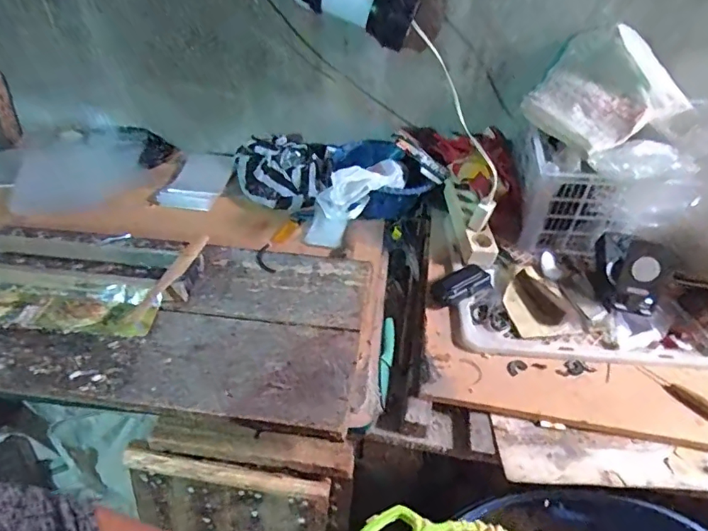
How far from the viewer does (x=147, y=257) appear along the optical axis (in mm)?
874

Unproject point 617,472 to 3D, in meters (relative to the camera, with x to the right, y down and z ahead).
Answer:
(0.363, 0.286, 0.682)

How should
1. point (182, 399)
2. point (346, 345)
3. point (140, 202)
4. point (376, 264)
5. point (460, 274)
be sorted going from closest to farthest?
point (182, 399), point (346, 345), point (460, 274), point (376, 264), point (140, 202)

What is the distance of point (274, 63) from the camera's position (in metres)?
1.168

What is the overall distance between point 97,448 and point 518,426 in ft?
3.335

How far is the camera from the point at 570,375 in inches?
30.15

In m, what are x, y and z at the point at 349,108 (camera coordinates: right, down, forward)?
(-0.011, -0.376, 1.182)

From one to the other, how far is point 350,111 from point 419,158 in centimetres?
25.7

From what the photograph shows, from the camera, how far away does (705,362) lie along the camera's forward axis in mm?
790

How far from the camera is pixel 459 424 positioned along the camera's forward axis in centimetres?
72.3

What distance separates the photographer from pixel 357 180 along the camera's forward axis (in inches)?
37.02

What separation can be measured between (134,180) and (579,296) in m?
1.070

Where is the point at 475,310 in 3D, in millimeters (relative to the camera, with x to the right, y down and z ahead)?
(207, 76, 840)

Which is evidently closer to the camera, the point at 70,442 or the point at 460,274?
the point at 460,274

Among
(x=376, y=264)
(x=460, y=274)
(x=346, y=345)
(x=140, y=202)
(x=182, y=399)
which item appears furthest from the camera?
(x=140, y=202)

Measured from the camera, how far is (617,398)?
2.433ft

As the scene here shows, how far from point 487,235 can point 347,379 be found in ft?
1.341

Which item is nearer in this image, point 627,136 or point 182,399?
point 182,399

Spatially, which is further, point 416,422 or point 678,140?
point 678,140

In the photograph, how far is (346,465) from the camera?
2.343 ft

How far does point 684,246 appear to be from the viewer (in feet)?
3.010

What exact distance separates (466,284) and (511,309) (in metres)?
0.086

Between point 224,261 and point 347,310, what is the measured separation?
258 mm
